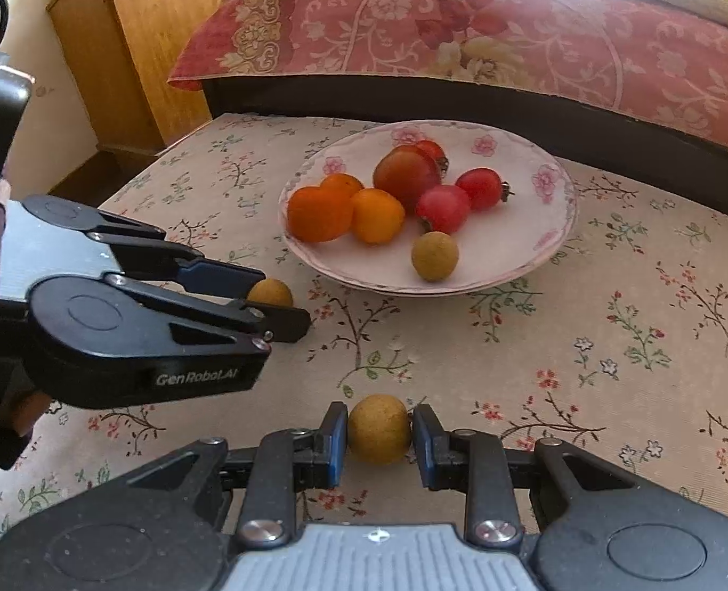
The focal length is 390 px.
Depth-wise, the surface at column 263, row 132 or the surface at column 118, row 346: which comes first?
The surface at column 118, row 346.
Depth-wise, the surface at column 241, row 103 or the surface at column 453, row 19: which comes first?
The surface at column 453, row 19.
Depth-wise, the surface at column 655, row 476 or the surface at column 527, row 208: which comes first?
The surface at column 655, row 476.
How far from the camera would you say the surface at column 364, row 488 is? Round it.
15 cm.
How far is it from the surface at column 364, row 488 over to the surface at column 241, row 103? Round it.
46 cm.
